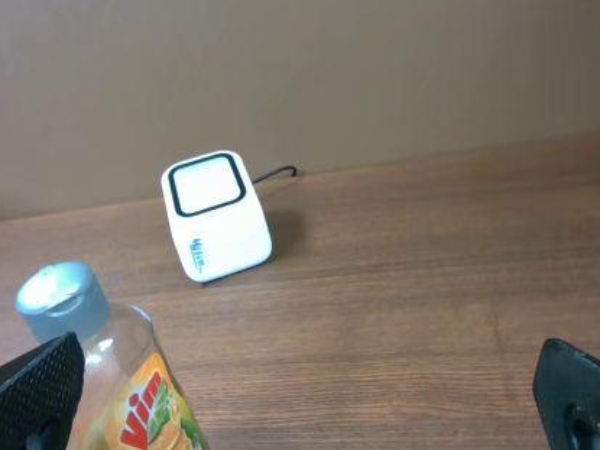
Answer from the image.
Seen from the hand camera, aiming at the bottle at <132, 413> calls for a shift down.
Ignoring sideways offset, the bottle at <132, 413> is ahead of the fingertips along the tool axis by seven centimetres.
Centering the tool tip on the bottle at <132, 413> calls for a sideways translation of eight centimetres left.
